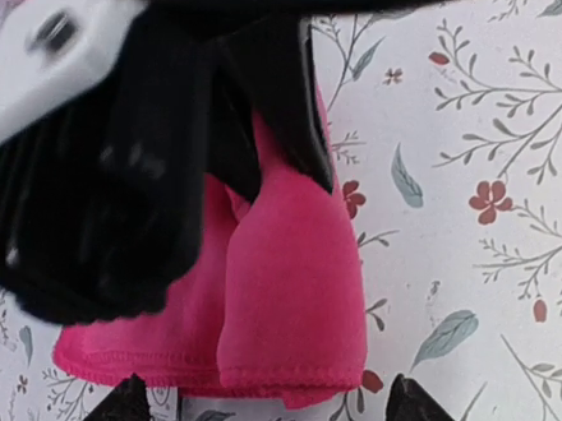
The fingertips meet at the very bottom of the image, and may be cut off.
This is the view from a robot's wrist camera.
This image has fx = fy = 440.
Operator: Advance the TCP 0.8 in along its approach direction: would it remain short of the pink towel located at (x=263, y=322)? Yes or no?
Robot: Yes.
